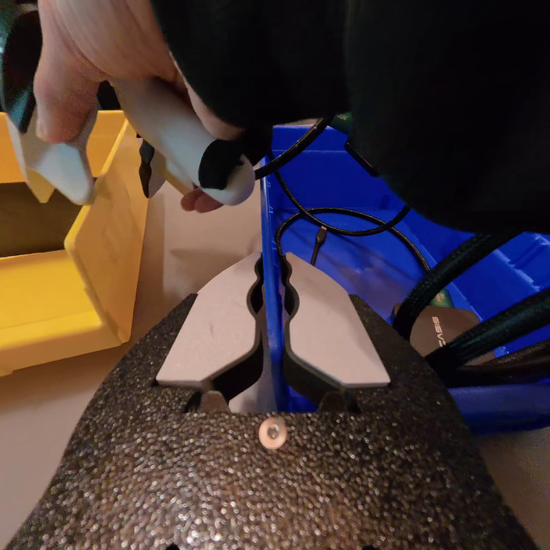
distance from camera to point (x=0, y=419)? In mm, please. 147 millimeters.
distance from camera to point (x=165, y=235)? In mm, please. 286 millimeters.
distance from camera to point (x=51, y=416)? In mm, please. 149 millimeters.
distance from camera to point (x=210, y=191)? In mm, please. 119 millimeters.
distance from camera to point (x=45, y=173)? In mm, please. 141 millimeters.
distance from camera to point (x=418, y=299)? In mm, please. 98 millimeters.
